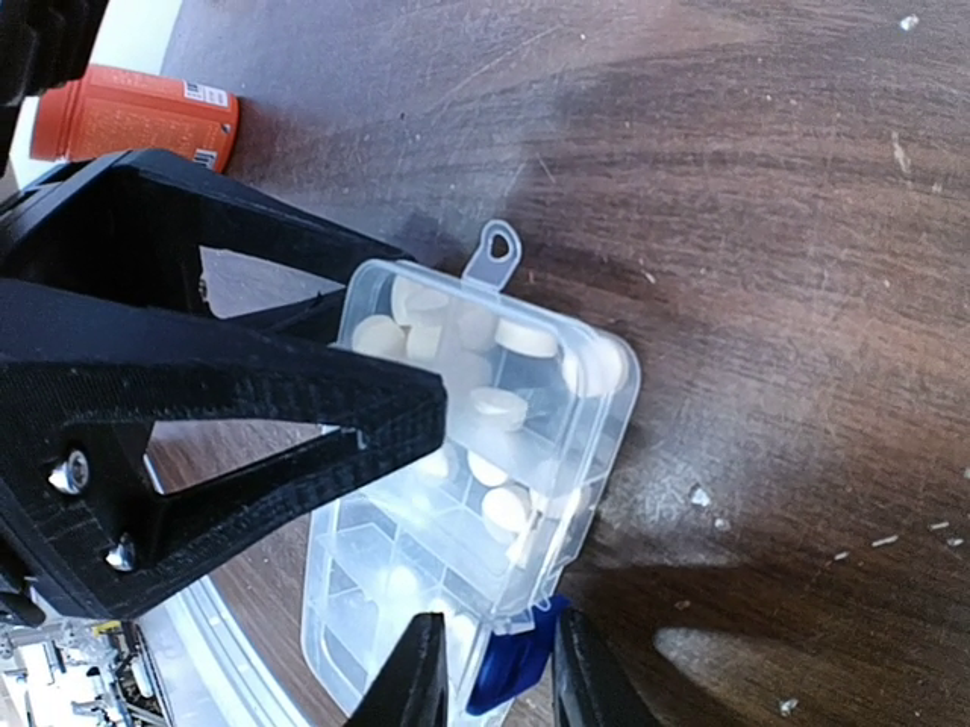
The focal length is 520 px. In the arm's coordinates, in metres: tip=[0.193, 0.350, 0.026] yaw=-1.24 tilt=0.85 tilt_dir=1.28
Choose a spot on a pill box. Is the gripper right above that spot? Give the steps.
Pill box: pixel (470, 533)
Going straight down, the gripper lands at: (500, 634)
Gap right in the image ≈ -0.008 m
Gap up in the image ≈ 0.020 m
Image right, in the arm's axes = (cos(yaw), sin(yaw)) = (cos(-1.24), sin(-1.24)) = (0.325, -0.946)
Image up, in the arm's axes = (-sin(yaw), cos(yaw)) = (0.946, 0.325)
Move = gap right × image right + gap up × image up = -0.008 × (0.325, -0.946) + 0.020 × (0.946, 0.325) = (0.016, 0.014) m
Target = tip + move = (0.193, 0.350) + (0.016, 0.014) = (0.209, 0.364) m
Distance to move = √(0.016² + 0.014²) = 0.021 m
Lined up (within 0.02 m)? 0.021 ≥ 0.02, so no
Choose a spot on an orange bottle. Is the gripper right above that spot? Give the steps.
Orange bottle: pixel (115, 109)
Going straight down, the gripper lands at: (500, 634)
Gap right in the image ≈ -0.176 m
Gap up in the image ≈ 0.176 m
Image right, in the arm's axes = (cos(yaw), sin(yaw)) = (cos(-1.24), sin(-1.24)) = (0.325, -0.946)
Image up, in the arm's axes = (-sin(yaw), cos(yaw)) = (0.946, 0.325)
Move = gap right × image right + gap up × image up = -0.176 × (0.325, -0.946) + 0.176 × (0.946, 0.325) = (0.109, 0.224) m
Target = tip + move = (0.193, 0.350) + (0.109, 0.224) = (0.302, 0.574) m
Distance to move = √(0.109² + 0.224²) = 0.249 m
Lined up (within 0.02 m)? 0.249 ≥ 0.02, so no
